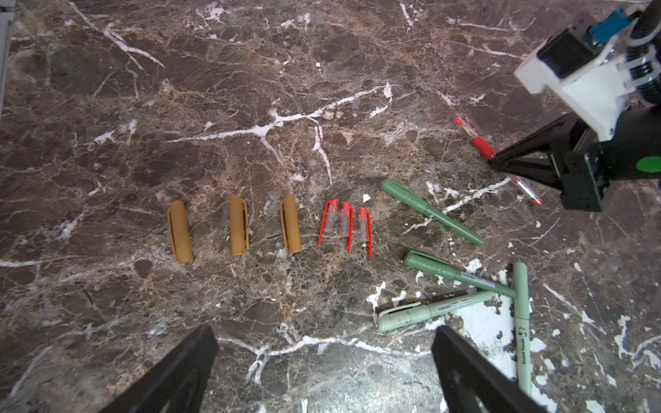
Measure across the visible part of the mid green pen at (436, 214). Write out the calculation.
Physical size ≈ 13.8 cm
Opposite edges: (383, 182), (483, 242)
Size in pixels = √((483 − 383)² + (242 − 182)²) = 117 px
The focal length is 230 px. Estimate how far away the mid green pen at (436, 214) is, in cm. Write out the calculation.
Depth = focal length × physical size ÷ size in pixels = 230 × 13.8 ÷ 117 = 27.1 cm
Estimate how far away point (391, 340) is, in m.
0.245
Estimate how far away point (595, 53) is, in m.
0.175
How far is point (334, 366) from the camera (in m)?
0.232
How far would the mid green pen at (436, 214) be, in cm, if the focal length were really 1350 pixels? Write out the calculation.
Depth = focal length × physical size ÷ size in pixels = 1350 × 13.8 ÷ 117 = 159.2 cm
